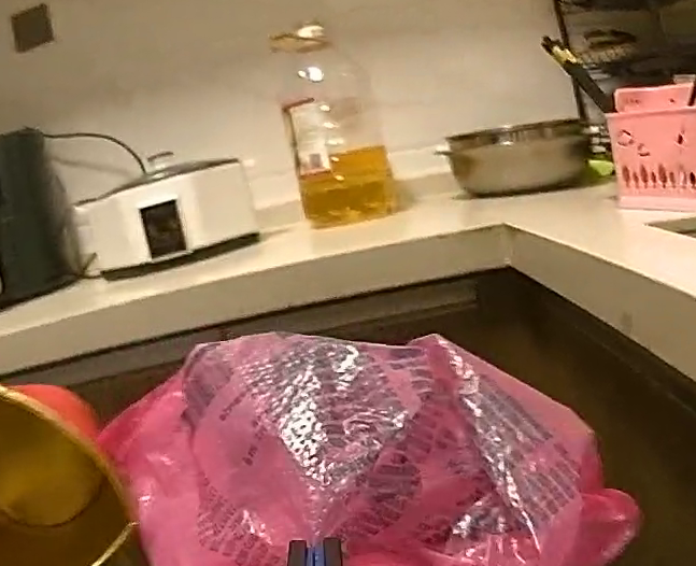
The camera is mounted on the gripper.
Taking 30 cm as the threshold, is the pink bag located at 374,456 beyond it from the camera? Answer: No
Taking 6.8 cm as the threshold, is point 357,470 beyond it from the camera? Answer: Yes
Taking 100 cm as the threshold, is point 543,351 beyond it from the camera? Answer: No
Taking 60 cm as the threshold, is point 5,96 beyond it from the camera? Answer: Yes
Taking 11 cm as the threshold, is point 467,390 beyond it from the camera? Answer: Yes
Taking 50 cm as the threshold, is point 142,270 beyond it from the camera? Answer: Yes
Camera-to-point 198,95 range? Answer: Approximately 121.9 cm
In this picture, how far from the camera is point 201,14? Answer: Approximately 119.8 cm
